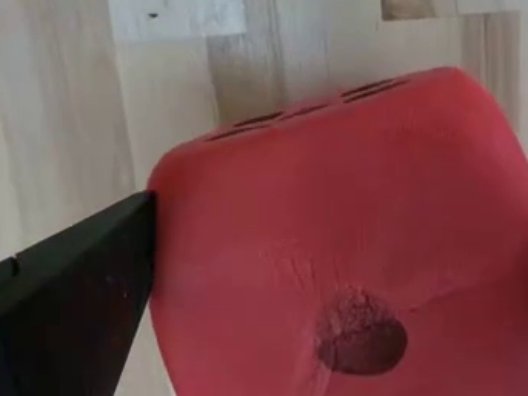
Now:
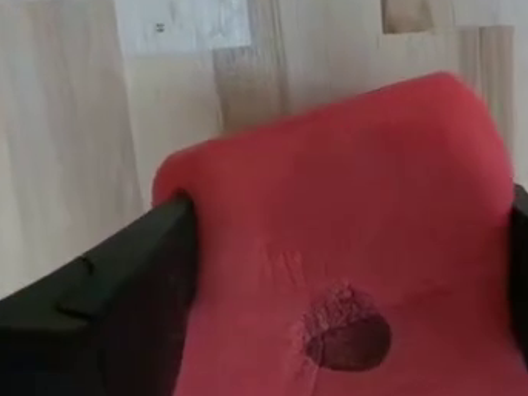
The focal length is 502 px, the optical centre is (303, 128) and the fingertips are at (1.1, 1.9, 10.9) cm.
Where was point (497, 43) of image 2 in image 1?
[503, 30]
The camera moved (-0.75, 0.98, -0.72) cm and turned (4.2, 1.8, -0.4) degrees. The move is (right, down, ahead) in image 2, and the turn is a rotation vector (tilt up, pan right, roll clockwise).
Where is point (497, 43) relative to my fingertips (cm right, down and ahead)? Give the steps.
In image 1: (503, 30)
Lens distortion: small
Without the rotation = (503, 30) rotated by (-4.2, -1.8, 0.4) degrees = (483, 70)
Parallax in y = 70 − 43 = 27 px
Pixels from centre = 70 − 128 = -58 px
Depth = (focal length × move down − pixels from centre × move ahead) / parallax = (502 × 0.98 − (-58) × (-0.72)) / 27 = (491.96 − 41.76) / 27 = 450.2 / 27 = 16.7 cm
Right of the camera = (x − centre x) × depth / focal length = (497 − 303) × 16.7 / 502 = 6.5 cm
Down from the camera = (y − centre y) × depth / focal length = (43 − 128) × 16.7 / 502 = -2.8 cm
Offset = (right, down, depth) − fingertips = (6.5, -2.8, 16.7) − (1.1, 1.9, 10.9) = (5.4, -4.7, 5.8) cm
If I closed now, would that point be between the fingertips? no
